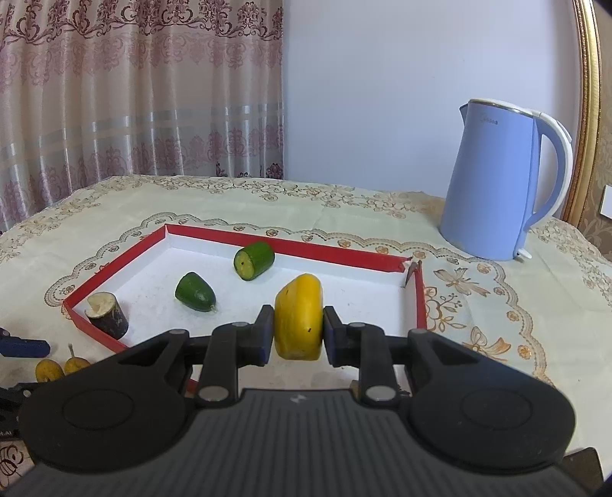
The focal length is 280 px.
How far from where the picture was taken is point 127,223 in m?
0.44

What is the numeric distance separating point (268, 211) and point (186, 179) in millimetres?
298

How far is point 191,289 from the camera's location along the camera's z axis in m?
0.25

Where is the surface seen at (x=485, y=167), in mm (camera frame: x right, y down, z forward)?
(265, -105, 329)

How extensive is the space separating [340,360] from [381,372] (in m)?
0.03

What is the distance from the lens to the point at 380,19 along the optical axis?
0.85 meters

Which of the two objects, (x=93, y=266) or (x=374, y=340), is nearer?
(x=374, y=340)

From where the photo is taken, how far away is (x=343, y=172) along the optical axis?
48.87 inches

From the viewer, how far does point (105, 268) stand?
262 millimetres

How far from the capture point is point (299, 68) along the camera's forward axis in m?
1.14

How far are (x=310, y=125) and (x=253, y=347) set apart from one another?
1284 millimetres

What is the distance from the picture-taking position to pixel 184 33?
0.78m

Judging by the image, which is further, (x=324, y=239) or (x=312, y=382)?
(x=324, y=239)

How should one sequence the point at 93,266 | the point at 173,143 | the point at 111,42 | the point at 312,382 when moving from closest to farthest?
the point at 312,382
the point at 93,266
the point at 111,42
the point at 173,143

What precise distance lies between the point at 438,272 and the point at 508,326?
0.389 feet

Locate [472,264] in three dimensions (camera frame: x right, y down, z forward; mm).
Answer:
(245, 31, 346)

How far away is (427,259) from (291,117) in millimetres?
1119

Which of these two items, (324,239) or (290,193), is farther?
(290,193)

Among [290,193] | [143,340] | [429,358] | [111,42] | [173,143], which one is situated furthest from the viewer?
[173,143]

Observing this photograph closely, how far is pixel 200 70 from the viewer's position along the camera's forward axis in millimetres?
912

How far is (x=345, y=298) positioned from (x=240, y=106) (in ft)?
3.72

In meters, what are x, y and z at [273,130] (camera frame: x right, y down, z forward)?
(-0.117, -0.547, 1.319)

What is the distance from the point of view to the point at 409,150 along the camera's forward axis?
104.7cm
